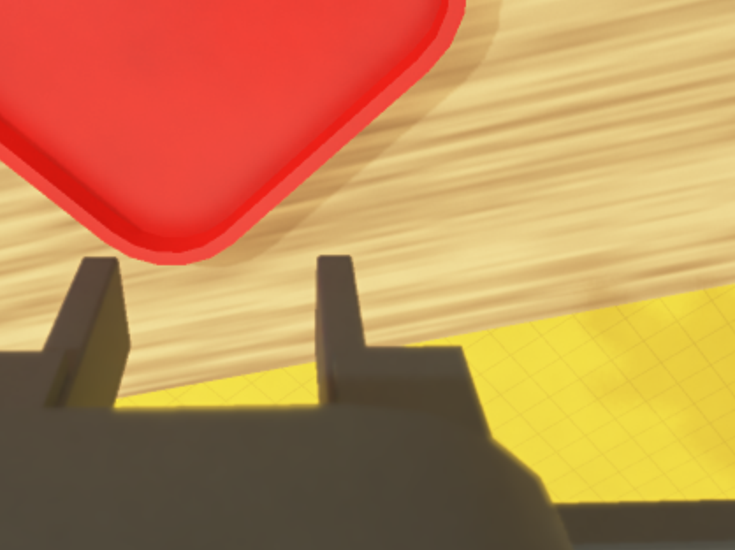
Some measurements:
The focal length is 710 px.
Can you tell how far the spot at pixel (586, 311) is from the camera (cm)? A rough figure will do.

Roughly 29 centimeters.

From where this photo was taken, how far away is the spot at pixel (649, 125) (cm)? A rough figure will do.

Roughly 24 centimeters.

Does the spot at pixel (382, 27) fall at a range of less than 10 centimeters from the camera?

No.

